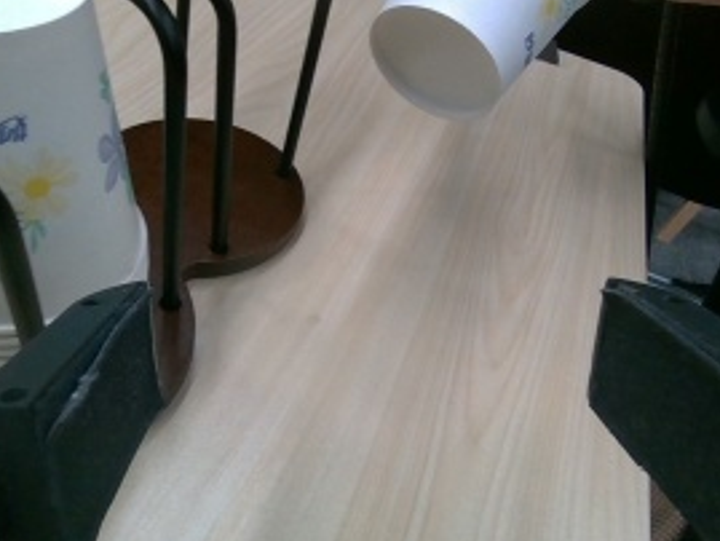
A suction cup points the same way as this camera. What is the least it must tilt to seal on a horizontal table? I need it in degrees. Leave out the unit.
45
